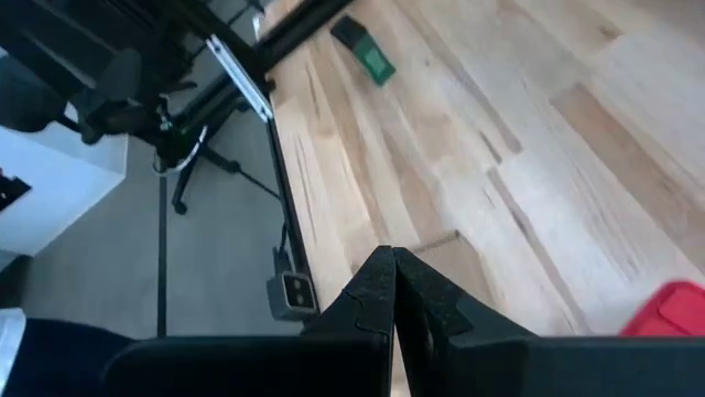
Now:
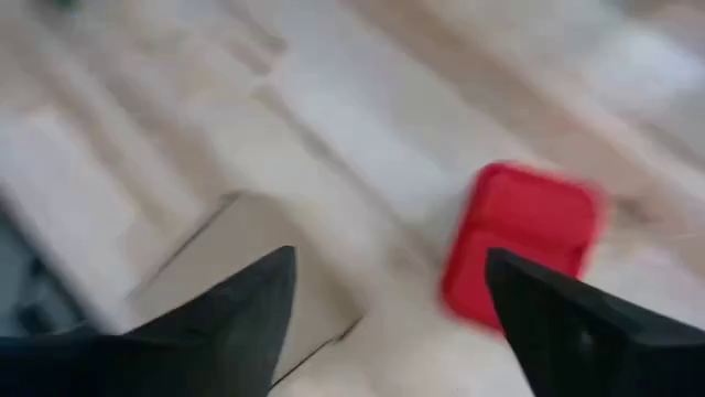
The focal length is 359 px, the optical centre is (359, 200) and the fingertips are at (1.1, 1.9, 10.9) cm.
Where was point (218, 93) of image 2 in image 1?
[459, 163]
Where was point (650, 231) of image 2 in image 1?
out of view
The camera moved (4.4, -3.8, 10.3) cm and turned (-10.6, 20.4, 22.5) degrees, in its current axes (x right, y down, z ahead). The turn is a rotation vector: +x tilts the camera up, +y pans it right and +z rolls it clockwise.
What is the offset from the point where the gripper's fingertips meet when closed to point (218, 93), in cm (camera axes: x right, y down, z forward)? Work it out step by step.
In image 1: (459, 163)
Lens distortion: small
With the camera's turn undone = (459, 163) rotated by (10.6, -20.4, -22.5) degrees = (298, 85)
Disparity in x = 298 - 218 = 80 px
Pixels from centre = 298 - 359 = -61 px
Depth = (focal length × move right - pixels from centre × move ahead) / disparity = (359 × 4.4 - (-61) × 10.3) / 80 = (1579.6 - (-628.3)) / 80 = 2207.9 / 80 = 27.6 cm
Right of the camera = (x - centre x) × depth / focal length = (218 - 359) × 27.6 / 359 = -10.8 cm
Down from the camera = (y - centre y) × depth / focal length = (93 - 200) × 27.6 / 359 = -8.2 cm
From the fingertips = (right, down, depth) - fingertips = (-10.8, -8.2, 27.6) - (1.1, 1.9, 10.9) = (-11.9, -10.1, 16.7) cm
Is that point where the fingertips would close? no
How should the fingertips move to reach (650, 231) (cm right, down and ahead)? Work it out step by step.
In image 1: out of view, so can't triangulate
Estimated depth ≈ 19.5 cm
Right of the camera ≈ 16.0 cm
Down from the camera ≈ 1.7 cm
From the fingertips = (right, down, depth) - fingertips = (16.0, 1.7, 19.5) - (1.1, 1.9, 10.9) = (14.9, -0.2, 8.6) cm
Is that point where the fingertips would close? no
